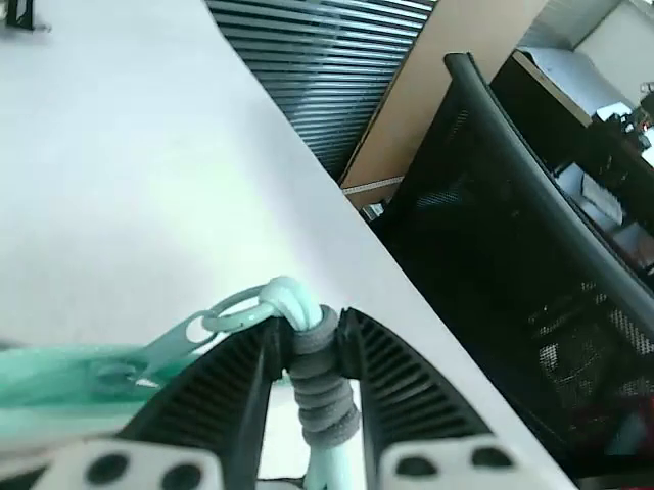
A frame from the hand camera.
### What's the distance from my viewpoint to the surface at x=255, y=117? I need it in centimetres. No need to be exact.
The camera is 59 centimetres from the surface at x=255, y=117.

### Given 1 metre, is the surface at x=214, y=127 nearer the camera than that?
Yes.

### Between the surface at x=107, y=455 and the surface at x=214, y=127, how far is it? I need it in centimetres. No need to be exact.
Around 51 centimetres, point to point.

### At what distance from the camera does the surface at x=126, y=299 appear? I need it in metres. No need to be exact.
Somewhere near 0.36 metres.

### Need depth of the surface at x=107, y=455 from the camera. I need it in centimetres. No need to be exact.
Approximately 8 centimetres.

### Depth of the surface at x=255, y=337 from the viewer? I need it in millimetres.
Roughly 117 millimetres from the viewpoint.

